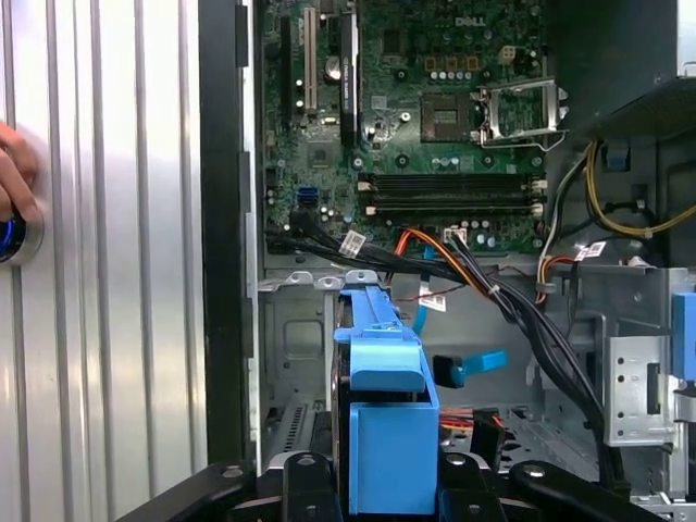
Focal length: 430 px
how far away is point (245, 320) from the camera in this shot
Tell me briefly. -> Looking through the camera, point (245, 320) is about 0.224 m away.
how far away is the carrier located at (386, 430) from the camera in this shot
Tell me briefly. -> Looking through the camera, the carrier located at (386, 430) is about 0.105 m away.
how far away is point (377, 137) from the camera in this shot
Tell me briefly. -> Looking through the camera, point (377, 137) is about 0.374 m away.
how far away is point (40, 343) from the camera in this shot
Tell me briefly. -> Looking through the camera, point (40, 343) is about 0.395 m away.
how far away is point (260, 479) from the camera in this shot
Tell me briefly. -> Looking through the camera, point (260, 479) is about 0.110 m away.
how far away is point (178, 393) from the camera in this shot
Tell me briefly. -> Looking through the camera, point (178, 393) is about 0.398 m away.
